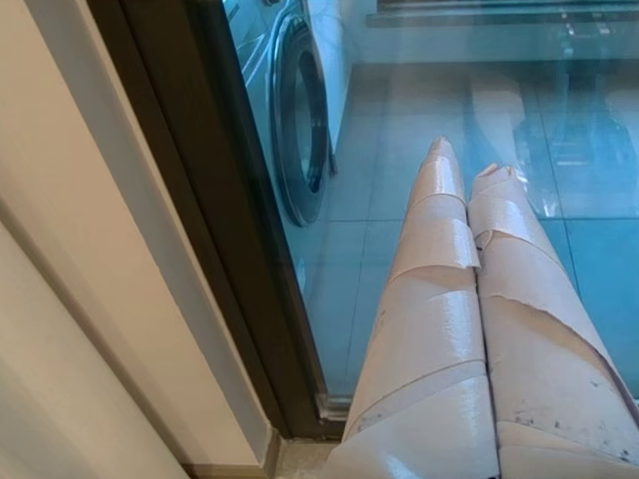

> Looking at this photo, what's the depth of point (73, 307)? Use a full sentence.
The depth at point (73, 307) is 0.874m.
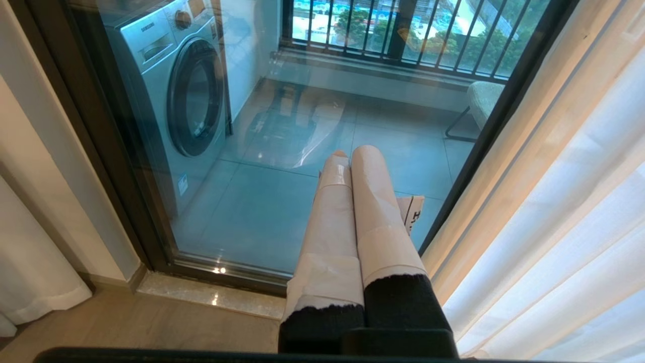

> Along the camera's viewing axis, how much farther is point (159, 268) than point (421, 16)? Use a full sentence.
Taking point (421, 16) as the reference, point (159, 268) is farther away by 0.695m.
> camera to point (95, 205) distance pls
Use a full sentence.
From the lens, point (95, 205) is about 0.955m away.
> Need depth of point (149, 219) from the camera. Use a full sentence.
From the look of it, point (149, 219) is 1.049m from the camera.
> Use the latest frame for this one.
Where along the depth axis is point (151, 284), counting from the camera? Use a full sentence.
The camera sees point (151, 284) at a depth of 1.246m.
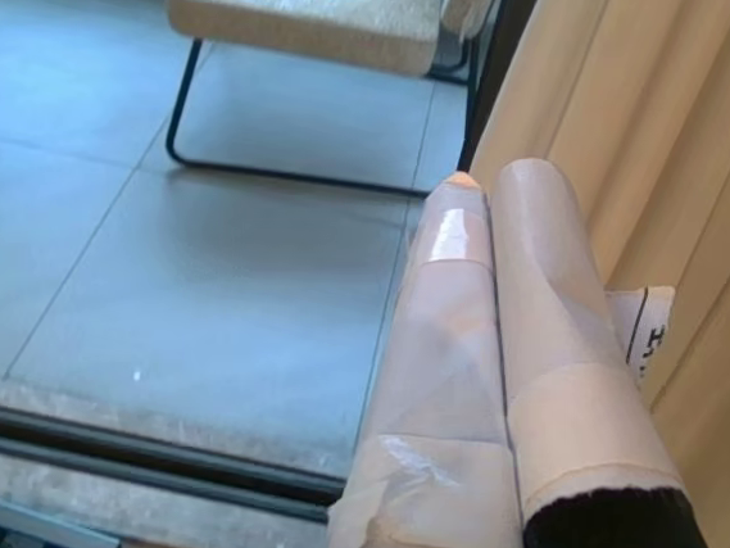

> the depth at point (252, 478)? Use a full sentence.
From where the picture was taken, point (252, 478) is about 1.324m away.
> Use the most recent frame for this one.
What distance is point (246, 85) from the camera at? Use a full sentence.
Point (246, 85) lies at roughly 2.048m from the camera.
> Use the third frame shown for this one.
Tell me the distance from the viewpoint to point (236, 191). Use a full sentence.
In camera coordinates, point (236, 191) has a depth of 1.798m.
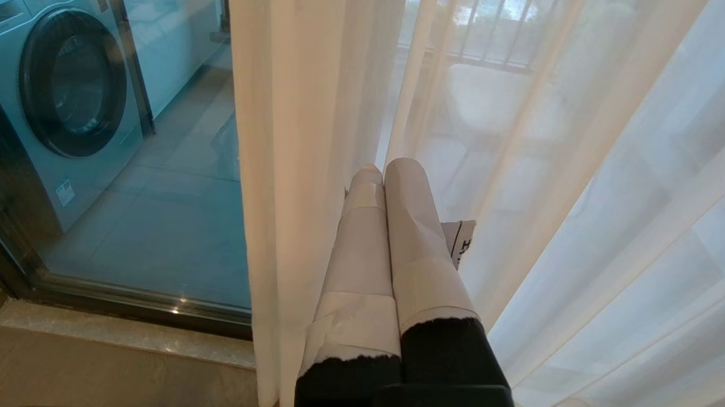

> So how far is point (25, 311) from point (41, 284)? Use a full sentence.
Point (41, 284) lies at a distance from point (25, 311) of about 0.085m.
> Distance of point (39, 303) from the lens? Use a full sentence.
The depth of point (39, 303) is 1.164m.
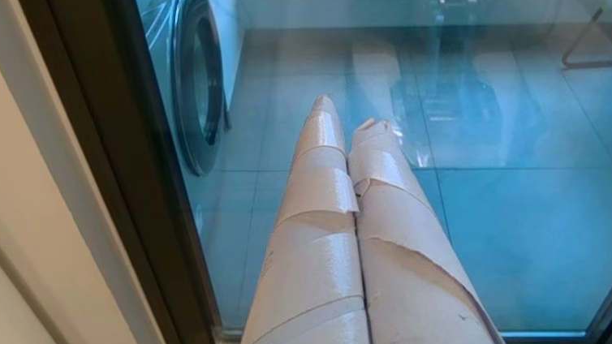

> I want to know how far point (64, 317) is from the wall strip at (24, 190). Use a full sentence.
The segment joining point (64, 317) and the wall strip at (24, 190) has a length of 0.316m.
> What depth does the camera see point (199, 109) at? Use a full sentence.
The distance between the lens and point (199, 109) is 0.794m.
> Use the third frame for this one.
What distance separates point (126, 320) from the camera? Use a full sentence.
The depth at point (126, 320) is 1.535m.
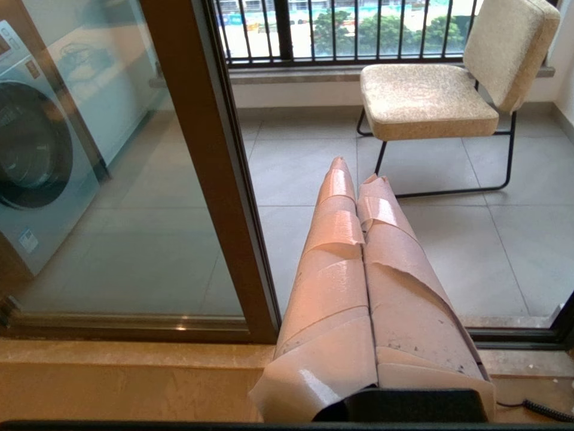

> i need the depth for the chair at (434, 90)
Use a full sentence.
The distance from the camera to the chair at (434, 90) is 1.716m.
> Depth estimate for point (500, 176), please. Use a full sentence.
Point (500, 176) is at a depth of 1.839m.
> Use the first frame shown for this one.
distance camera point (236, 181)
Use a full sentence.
Point (236, 181) sits 0.799m from the camera.
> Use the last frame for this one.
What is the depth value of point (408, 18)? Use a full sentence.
The depth of point (408, 18) is 2.160m.
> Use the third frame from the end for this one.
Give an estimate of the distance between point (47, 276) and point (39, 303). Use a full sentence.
The distance of point (47, 276) from point (39, 303) is about 0.094m.
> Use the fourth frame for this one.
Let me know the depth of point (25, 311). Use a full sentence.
The z-distance from the camera to point (25, 311) is 1.135m.
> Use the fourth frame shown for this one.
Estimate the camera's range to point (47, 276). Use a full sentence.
From the look of it, point (47, 276) is 1.151m from the camera.
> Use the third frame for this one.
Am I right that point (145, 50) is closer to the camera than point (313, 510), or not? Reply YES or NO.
NO
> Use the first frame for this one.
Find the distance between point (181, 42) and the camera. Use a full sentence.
Seen from the camera, point (181, 42) lies at a depth of 0.671m.
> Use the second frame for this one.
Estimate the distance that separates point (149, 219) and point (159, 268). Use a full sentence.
Point (149, 219) and point (159, 268) are 0.316m apart.
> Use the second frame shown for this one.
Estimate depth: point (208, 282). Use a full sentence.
From the look of it, point (208, 282) is 1.288m from the camera.
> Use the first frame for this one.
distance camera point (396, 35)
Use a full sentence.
The depth at point (396, 35) is 0.663m.
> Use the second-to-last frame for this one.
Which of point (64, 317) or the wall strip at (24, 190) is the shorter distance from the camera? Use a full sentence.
Checking point (64, 317) against the wall strip at (24, 190), the one with less depth is the wall strip at (24, 190).
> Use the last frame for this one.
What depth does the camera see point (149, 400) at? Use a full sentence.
In camera coordinates, point (149, 400) has a depth of 1.188m.
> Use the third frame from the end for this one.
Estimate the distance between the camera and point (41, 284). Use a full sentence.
Along the camera's viewing axis, point (41, 284) is 1.153m out.
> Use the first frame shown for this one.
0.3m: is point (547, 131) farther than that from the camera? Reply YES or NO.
YES
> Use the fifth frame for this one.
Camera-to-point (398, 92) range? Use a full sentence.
Seen from the camera, point (398, 92) lies at a depth of 0.764m.
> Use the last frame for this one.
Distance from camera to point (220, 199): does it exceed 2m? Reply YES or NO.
NO
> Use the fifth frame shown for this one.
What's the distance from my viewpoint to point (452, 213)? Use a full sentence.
Relative to the camera, point (452, 213) sits at a depth of 0.940m.
